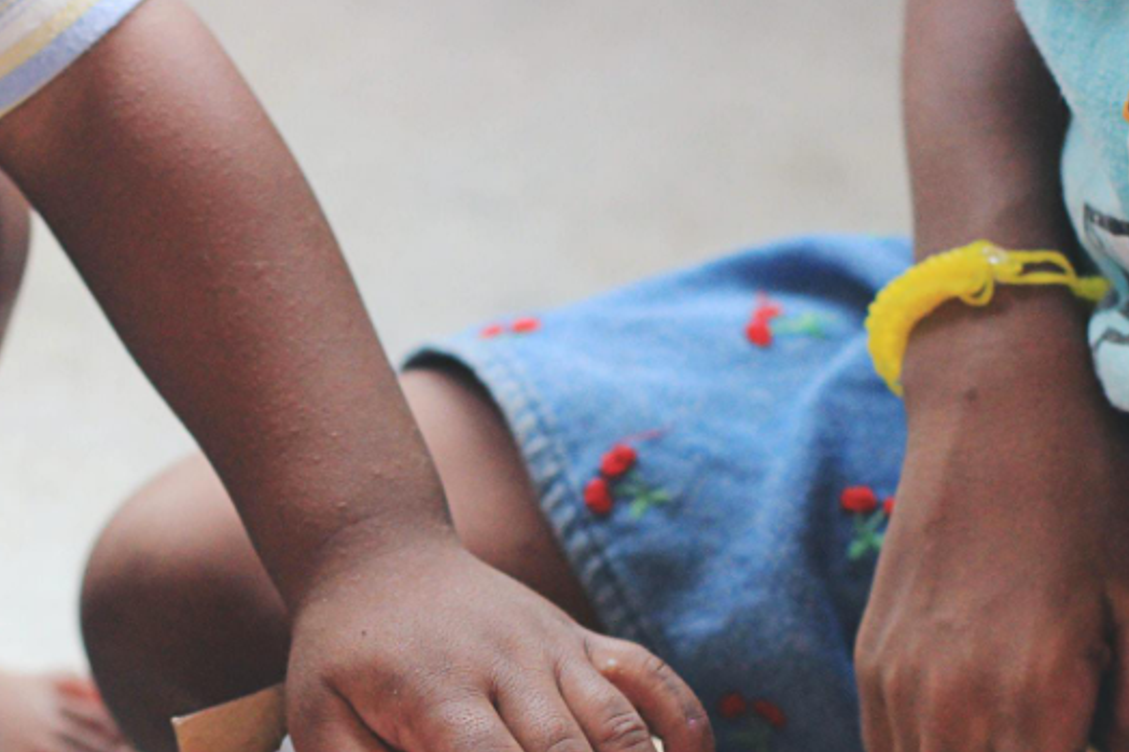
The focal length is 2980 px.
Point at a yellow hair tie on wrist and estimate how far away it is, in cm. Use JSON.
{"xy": [959, 285], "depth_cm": 68.1}
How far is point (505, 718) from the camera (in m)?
0.63
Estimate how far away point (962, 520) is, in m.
0.66
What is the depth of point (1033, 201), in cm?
69.5
